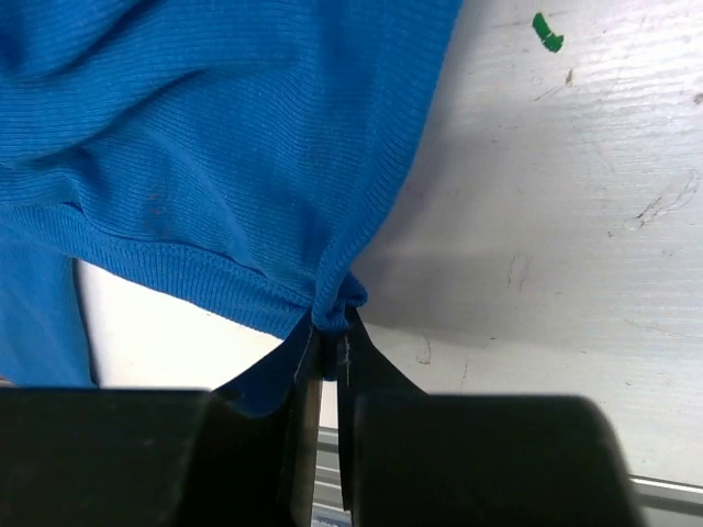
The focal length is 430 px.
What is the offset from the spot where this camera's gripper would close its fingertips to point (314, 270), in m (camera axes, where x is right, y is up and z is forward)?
(-0.005, 0.016, -0.017)

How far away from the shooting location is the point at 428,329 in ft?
0.475

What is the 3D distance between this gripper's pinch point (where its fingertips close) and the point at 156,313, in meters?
0.093

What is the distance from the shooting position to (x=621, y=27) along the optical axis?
0.266 feet

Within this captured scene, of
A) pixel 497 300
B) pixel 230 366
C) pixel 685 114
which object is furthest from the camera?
pixel 230 366

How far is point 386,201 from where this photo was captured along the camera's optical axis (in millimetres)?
112

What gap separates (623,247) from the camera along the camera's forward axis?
106 mm

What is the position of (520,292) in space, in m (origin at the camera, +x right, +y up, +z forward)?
(0.049, -0.007, 0.124)

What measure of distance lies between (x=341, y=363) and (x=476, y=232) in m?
0.052

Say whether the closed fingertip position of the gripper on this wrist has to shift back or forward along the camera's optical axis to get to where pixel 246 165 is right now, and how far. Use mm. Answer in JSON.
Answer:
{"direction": "back", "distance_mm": 27}

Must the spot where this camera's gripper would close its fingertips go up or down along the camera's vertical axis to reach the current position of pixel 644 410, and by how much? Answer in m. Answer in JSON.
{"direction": "down", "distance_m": 0.028}

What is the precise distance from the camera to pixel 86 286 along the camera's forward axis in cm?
19.9

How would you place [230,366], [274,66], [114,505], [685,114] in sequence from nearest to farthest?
[114,505] < [685,114] < [274,66] < [230,366]

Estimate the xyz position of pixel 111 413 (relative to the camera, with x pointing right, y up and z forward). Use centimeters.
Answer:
(-1.8, -1.1, 3.2)

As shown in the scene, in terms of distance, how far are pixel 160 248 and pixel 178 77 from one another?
0.061m

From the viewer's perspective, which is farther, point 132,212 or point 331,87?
point 132,212

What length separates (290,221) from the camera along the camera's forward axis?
0.126 meters

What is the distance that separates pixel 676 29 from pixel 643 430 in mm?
121

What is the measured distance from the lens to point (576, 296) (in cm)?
11.9

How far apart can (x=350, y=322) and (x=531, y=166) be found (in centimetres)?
6.4

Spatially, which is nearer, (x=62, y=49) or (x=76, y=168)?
(x=62, y=49)

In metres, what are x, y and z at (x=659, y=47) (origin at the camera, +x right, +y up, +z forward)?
(0.058, 0.042, 0.081)

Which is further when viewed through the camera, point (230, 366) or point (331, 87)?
point (230, 366)

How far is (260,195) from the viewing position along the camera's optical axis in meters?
0.125

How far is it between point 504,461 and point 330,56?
9.5cm

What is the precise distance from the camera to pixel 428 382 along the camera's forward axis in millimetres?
161

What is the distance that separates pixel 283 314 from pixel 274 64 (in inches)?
3.16
